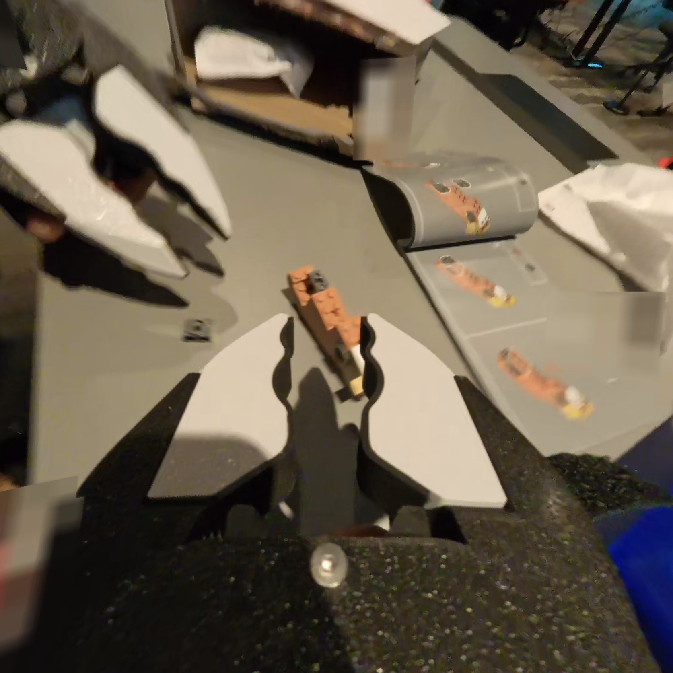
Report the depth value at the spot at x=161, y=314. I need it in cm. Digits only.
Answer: 20.6
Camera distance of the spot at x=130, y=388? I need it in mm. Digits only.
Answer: 177
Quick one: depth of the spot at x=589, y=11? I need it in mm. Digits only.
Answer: 4593
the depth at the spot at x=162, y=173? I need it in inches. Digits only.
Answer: 6.7
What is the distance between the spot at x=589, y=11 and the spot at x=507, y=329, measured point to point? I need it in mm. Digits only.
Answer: 7038
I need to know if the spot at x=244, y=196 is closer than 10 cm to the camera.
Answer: no
